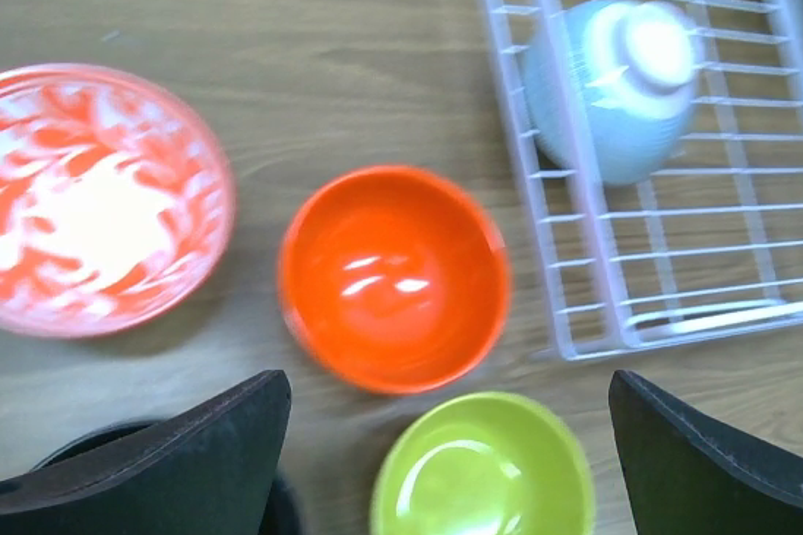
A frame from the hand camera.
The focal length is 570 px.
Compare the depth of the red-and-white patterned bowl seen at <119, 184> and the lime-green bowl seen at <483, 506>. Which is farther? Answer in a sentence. The lime-green bowl is deeper.
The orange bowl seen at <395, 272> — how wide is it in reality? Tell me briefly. About 0.110 m.
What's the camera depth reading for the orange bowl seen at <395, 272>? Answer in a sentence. That's 0.304 m.
